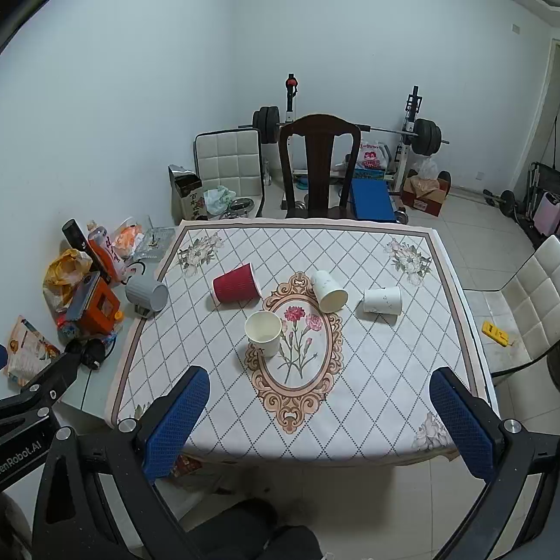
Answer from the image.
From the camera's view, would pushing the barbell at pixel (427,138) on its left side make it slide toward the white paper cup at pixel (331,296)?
no
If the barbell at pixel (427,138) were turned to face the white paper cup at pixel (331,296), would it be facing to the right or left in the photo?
left
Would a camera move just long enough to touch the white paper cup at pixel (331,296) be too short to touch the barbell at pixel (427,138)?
yes
